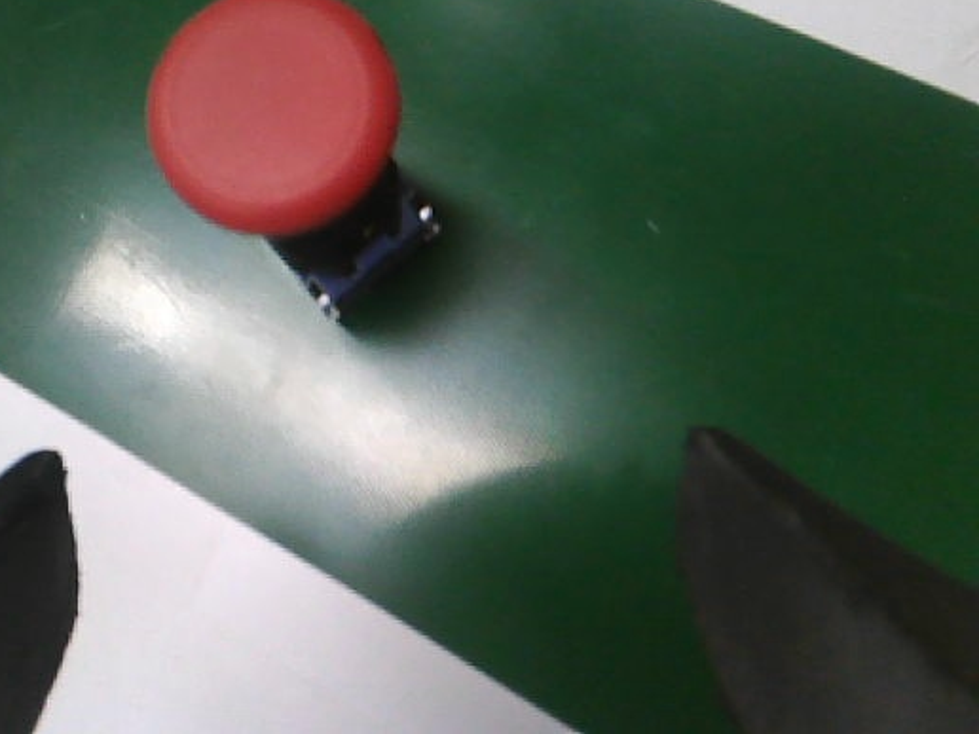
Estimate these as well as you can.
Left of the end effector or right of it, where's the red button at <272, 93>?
Left
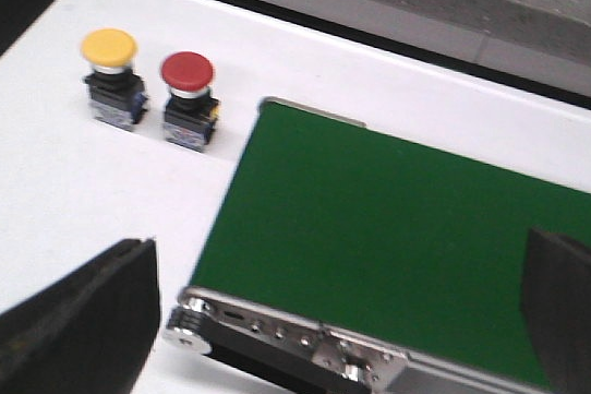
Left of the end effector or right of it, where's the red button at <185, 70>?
Left
